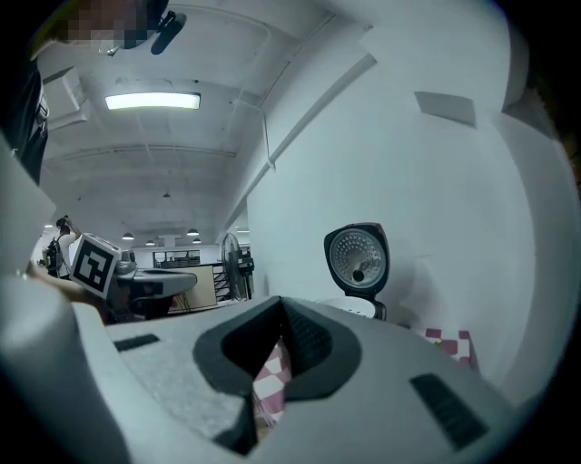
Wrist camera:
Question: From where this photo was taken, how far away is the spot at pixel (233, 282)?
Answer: From the lens, the spot at pixel (233, 282) is about 149.2 cm away.

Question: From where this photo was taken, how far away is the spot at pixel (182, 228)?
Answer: From the lens, the spot at pixel (182, 228) is about 505.0 cm away.

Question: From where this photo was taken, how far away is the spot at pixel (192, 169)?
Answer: From the lens, the spot at pixel (192, 169) is about 297.8 cm away.

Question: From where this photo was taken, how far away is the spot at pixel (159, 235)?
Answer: From the lens, the spot at pixel (159, 235) is about 452.6 cm away.

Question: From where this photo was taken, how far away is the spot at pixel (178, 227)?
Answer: From the lens, the spot at pixel (178, 227) is about 484.4 cm away.

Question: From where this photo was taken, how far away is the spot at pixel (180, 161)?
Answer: From the lens, the spot at pixel (180, 161) is about 256.5 cm away.

